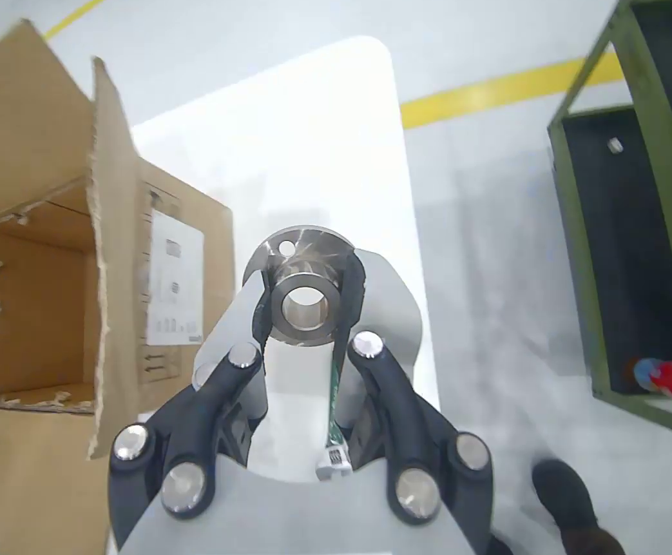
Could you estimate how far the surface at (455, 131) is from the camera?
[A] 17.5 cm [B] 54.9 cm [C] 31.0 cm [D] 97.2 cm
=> D
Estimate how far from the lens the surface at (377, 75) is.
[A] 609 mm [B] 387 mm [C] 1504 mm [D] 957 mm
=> B
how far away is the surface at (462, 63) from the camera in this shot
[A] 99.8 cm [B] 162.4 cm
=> A
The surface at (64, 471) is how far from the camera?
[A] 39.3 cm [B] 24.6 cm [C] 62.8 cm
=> B
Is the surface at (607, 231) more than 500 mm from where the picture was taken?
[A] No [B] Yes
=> B
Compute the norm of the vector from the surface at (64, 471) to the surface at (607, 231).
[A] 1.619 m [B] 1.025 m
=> B
